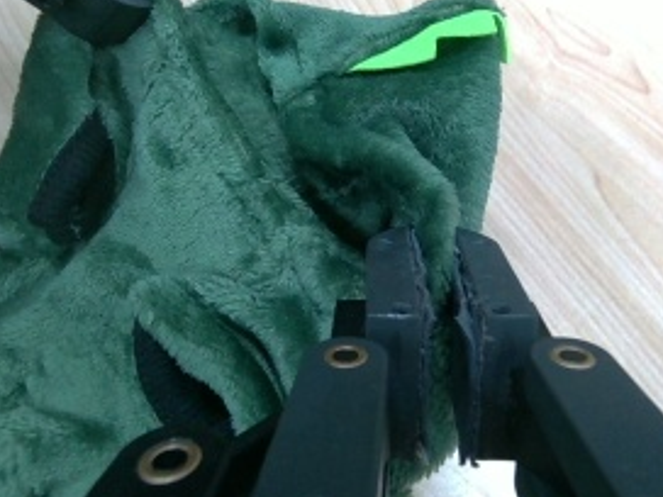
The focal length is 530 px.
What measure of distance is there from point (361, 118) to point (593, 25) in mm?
178

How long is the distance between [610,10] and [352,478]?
262 mm

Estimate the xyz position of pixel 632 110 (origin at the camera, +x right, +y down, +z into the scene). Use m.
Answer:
(0.127, -0.058, 0.211)

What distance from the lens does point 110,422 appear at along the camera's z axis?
13.5 cm

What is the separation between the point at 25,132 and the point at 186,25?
0.179 ft

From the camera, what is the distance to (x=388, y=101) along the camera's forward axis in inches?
4.57

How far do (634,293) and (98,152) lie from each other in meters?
0.180

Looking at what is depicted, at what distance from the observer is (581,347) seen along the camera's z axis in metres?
0.069

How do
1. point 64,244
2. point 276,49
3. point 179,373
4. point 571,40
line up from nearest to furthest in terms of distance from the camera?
point 179,373, point 276,49, point 64,244, point 571,40

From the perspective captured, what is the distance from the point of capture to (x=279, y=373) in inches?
3.91

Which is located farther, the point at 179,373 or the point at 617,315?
the point at 617,315

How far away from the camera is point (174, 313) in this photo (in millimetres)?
110

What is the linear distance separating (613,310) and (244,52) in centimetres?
14.8

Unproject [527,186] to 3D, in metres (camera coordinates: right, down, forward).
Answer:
(0.077, -0.024, 0.201)

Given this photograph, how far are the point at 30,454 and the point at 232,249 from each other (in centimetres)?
7.3

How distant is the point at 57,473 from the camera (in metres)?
0.136

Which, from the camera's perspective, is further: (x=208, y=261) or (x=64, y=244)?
(x=64, y=244)

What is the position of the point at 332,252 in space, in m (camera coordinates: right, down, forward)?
(0.001, 0.001, 0.109)

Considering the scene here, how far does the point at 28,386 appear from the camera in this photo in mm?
148

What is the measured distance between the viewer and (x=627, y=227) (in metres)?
0.190

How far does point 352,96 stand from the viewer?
0.121 metres

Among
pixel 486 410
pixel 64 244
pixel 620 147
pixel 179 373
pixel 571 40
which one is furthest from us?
pixel 571 40

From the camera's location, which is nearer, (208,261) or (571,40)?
(208,261)
